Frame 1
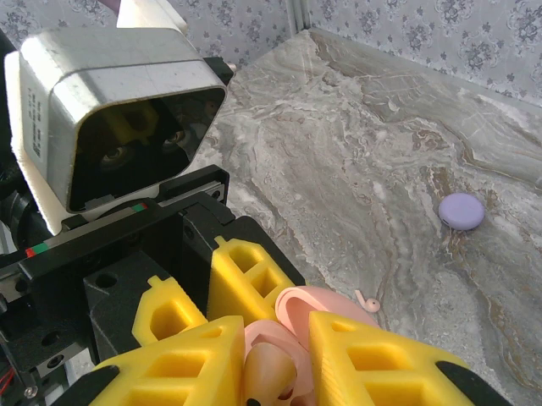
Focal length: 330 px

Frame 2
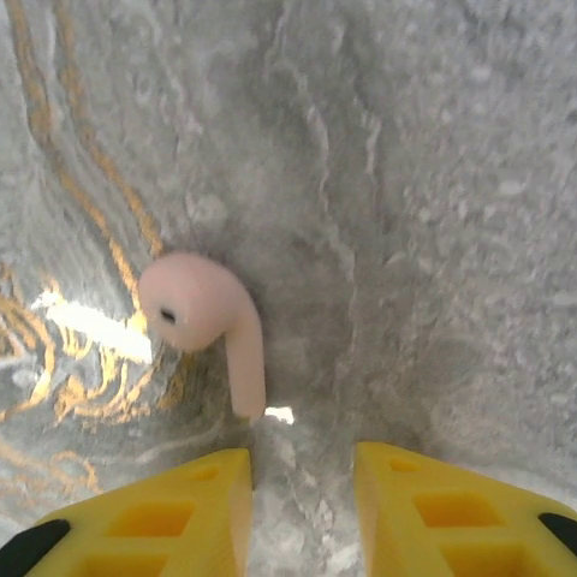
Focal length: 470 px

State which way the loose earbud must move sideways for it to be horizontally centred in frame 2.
Right.
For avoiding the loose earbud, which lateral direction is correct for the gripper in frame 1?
Left.
